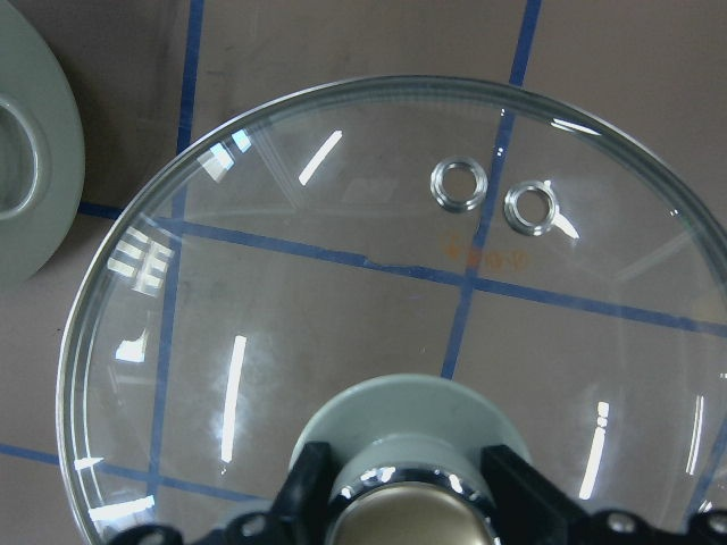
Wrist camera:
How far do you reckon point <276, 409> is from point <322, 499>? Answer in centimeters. Just about 28.4 cm.
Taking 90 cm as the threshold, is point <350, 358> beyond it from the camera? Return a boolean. false
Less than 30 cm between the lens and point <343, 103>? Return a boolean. true
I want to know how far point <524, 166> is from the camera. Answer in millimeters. I'd estimate 345 mm.
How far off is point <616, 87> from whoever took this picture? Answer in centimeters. Its depth is about 37.7 cm.
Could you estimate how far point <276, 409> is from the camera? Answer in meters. Around 0.408 m.
